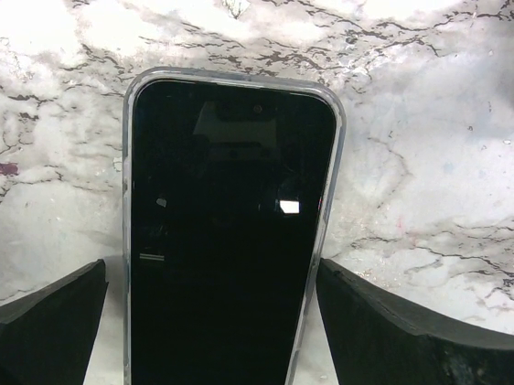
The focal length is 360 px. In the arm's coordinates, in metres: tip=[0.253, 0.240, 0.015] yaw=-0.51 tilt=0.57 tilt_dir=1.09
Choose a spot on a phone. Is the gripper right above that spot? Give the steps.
Phone: at (232, 155)
Going straight down, the gripper lands at: (210, 269)
Gap right in the picture: about 0.010 m
Gap up in the picture: about 0.048 m
Picture right, in the arm's axes = (cos(yaw), sin(yaw)) = (cos(-0.51), sin(-0.51)) = (0.873, -0.488)
Picture up, in the arm's axes = (-sin(yaw), cos(yaw)) = (0.488, 0.873)
Move = gap right * picture right + gap up * picture up = 0.010 * (0.873, -0.488) + 0.048 * (0.488, 0.873) = (0.032, 0.037) m
Target = tip + move = (0.253, 0.240) + (0.032, 0.037) = (0.285, 0.277) m
Distance to move = sqrt(0.032^2 + 0.037^2) = 0.049 m
Lined up (within 0.02 m)? 0.049 >= 0.02, so no
